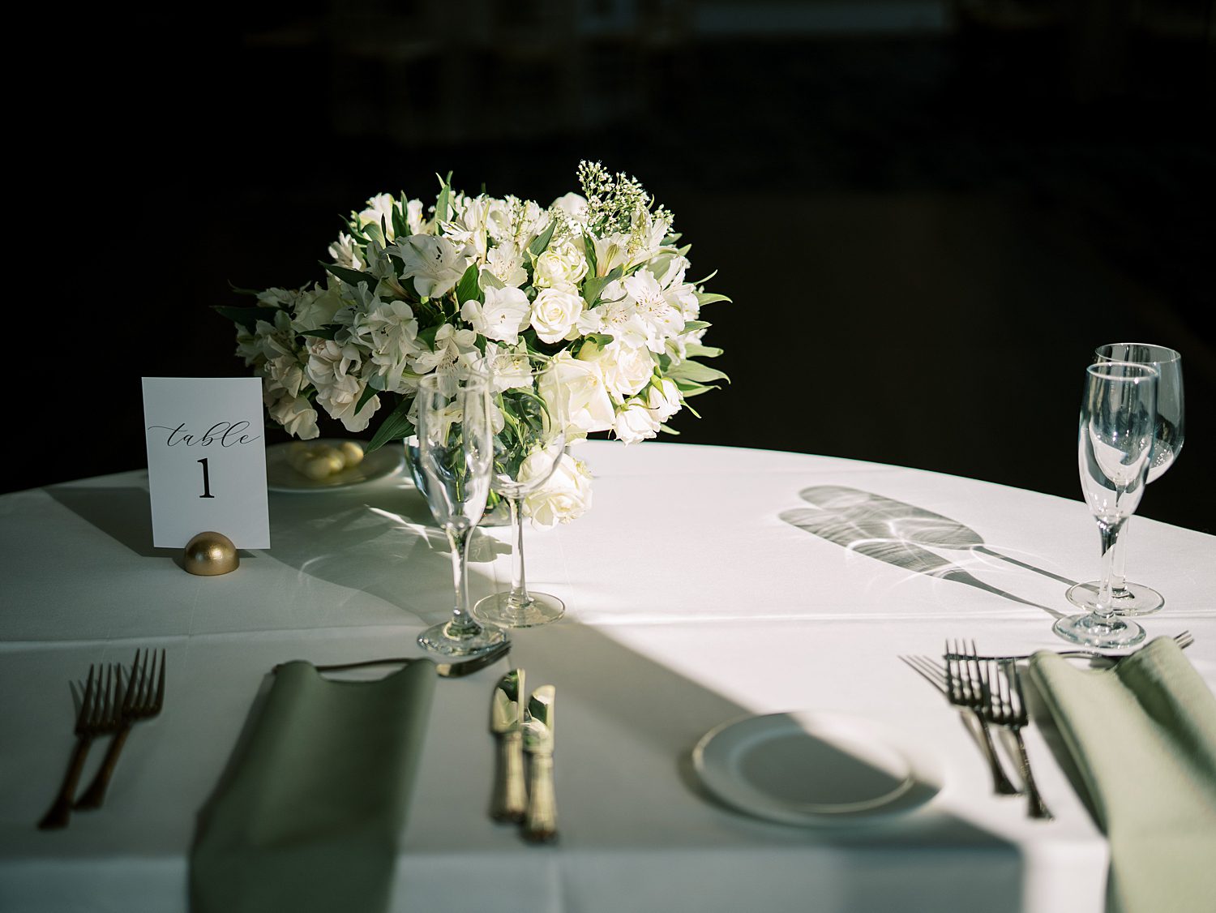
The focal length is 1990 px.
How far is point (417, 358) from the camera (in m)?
1.575
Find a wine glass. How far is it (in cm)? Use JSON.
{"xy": [1113, 480], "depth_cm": 150.9}
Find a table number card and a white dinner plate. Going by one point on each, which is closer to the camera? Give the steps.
Table number card: pixel (206, 460), depth: about 166.7 cm
White dinner plate: pixel (815, 767), depth: about 133.0 cm
Depths: 133.0 < 166.7
Closer: white dinner plate
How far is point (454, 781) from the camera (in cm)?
132.5
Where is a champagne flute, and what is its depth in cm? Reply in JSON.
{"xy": [456, 490], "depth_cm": 143.8}
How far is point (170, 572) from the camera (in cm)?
166.7
